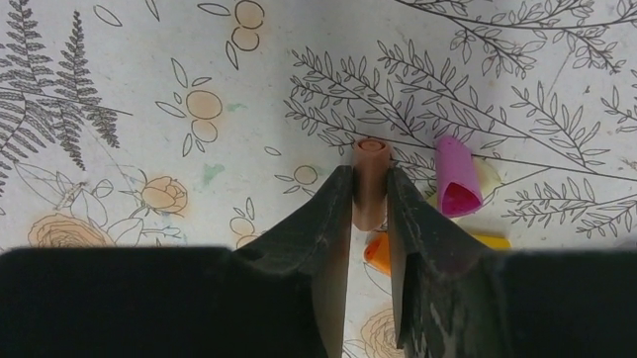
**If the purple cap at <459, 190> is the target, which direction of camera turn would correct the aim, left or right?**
right

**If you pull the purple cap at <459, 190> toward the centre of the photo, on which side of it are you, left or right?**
left

